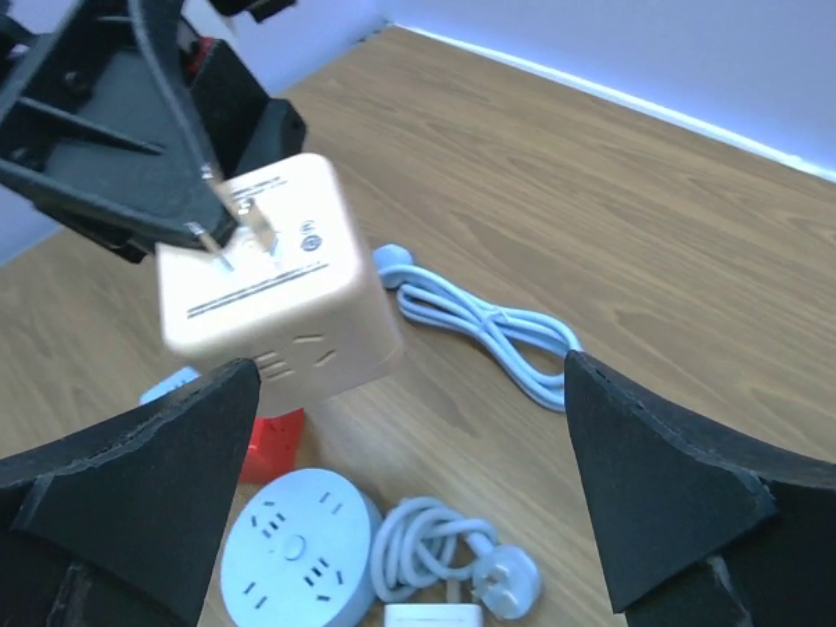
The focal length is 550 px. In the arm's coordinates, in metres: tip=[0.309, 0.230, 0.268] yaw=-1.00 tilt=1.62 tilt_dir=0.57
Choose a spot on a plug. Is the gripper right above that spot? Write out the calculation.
Plug: at (506, 581)
Spot straight below the gripper: (482, 594)
Offset right in the picture ≈ 0.014 m
Offset up in the picture ≈ 0.004 m
Picture right, in the arm's axes = (cos(yaw), sin(yaw)) = (cos(-1.00), sin(-1.00)) = (0.540, -0.841)
Picture up, in the arm's axes = (-sin(yaw), cos(yaw)) = (0.841, 0.540)
Move = offset right × picture right + offset up × picture up = 0.014 × (0.540, -0.841) + 0.004 × (0.841, 0.540) = (0.011, -0.010) m
Goal = tip + move = (0.309, 0.230) + (0.011, -0.010) = (0.320, 0.220) m
Length of the move = √(0.011² + (-0.010)²) = 0.015 m
Lined up (within 0.02 m)? 0.015 < 0.02, so yes
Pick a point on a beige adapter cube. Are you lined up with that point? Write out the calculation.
Beige adapter cube: at (304, 308)
Spot straight below the gripper: (482, 594)
Offset right in the picture ≈ -0.023 m
Offset up in the picture ≈ 0.005 m
Picture right, in the arm's axes = (cos(yaw), sin(yaw)) = (cos(-1.00), sin(-1.00)) = (0.540, -0.841)
Picture up, in the arm's axes = (-sin(yaw), cos(yaw)) = (0.841, 0.540)
Move = offset right × picture right + offset up × picture up = -0.023 × (0.540, -0.841) + 0.005 × (0.841, 0.540) = (-0.008, 0.022) m
Goal = tip + move = (0.309, 0.230) + (-0.008, 0.022) = (0.301, 0.252) m
Length of the move = √((-0.008)² + 0.022²) = 0.023 m
Lined up (within 0.02 m)? 0.023 ≥ 0.02, so no
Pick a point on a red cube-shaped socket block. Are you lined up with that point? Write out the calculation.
Red cube-shaped socket block: at (276, 436)
Spot straight below the gripper: (482, 594)
Offset right in the picture ≈ -0.132 m
Offset up in the picture ≈ 0.098 m
Picture right, in the arm's axes = (cos(yaw), sin(yaw)) = (cos(-1.00), sin(-1.00)) = (0.540, -0.841)
Picture up, in the arm's axes = (-sin(yaw), cos(yaw)) = (0.841, 0.540)
Move = offset right × picture right + offset up × picture up = -0.132 × (0.540, -0.841) + 0.098 × (0.841, 0.540) = (0.011, 0.164) m
Goal = tip + move = (0.309, 0.230) + (0.011, 0.164) = (0.320, 0.394) m
Length of the move = √(0.011² + 0.164²) = 0.164 m
Lined up (within 0.02 m)? 0.164 ≥ 0.02, so no
